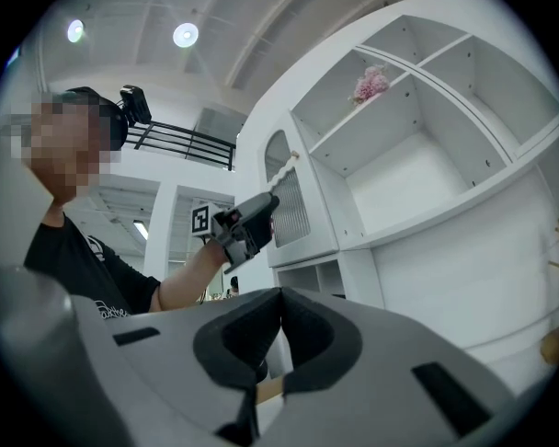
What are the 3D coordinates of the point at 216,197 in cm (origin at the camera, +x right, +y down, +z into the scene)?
(-88.6, -36.6, 184.3)

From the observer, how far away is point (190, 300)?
0.29 metres

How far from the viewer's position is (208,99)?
7.769ft

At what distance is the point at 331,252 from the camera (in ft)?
1.07

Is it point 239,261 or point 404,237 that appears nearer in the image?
point 239,261

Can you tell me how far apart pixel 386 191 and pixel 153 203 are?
10.342ft

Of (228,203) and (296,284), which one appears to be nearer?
(296,284)

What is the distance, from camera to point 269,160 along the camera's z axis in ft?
2.15

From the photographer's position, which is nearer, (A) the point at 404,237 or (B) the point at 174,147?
(A) the point at 404,237

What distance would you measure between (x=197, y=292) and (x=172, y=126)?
2.92 meters

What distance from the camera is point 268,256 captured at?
0.53 meters

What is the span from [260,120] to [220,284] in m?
7.25

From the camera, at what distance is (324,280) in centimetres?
58.7

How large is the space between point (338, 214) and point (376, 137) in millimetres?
301

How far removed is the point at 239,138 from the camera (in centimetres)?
219.8

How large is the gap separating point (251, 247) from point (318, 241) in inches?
6.83

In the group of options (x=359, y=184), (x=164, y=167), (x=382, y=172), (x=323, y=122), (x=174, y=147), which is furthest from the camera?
(x=174, y=147)

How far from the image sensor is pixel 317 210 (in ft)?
1.20

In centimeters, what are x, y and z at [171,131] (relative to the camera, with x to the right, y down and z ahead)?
(-191.3, -160.3, 181.7)

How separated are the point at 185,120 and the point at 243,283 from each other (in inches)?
143.96

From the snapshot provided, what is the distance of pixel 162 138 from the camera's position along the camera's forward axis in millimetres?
1675

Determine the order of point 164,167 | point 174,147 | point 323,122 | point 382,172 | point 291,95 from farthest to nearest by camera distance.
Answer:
1. point 174,147
2. point 164,167
3. point 291,95
4. point 323,122
5. point 382,172

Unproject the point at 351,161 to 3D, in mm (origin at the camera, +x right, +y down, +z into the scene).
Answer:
(275, -236, 467)
